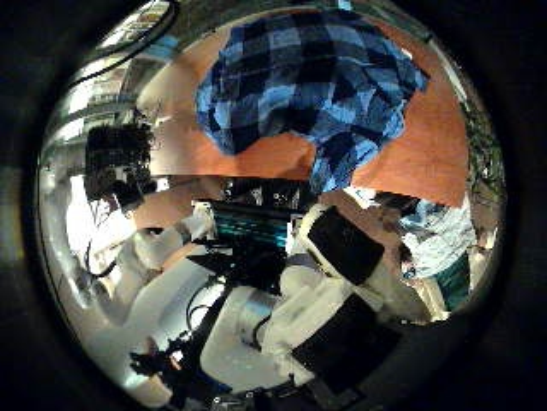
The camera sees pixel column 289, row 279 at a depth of 23 centimeters.
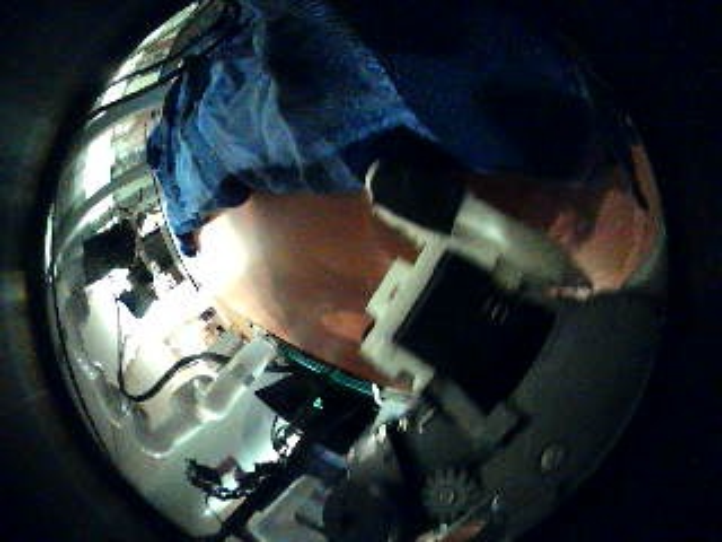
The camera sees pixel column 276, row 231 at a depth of 13 centimeters.
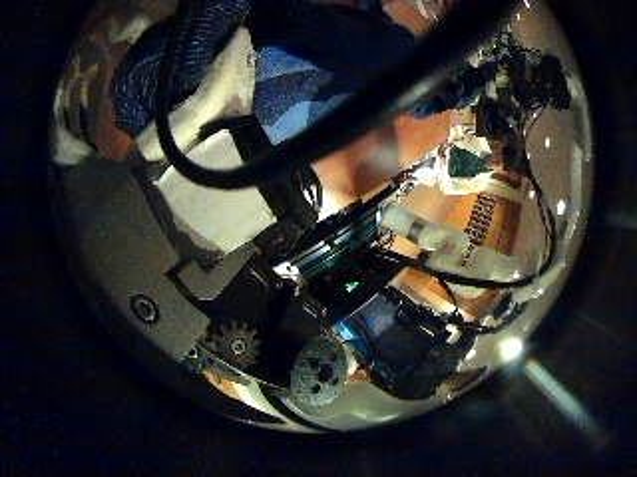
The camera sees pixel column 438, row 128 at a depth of 55 centimeters.
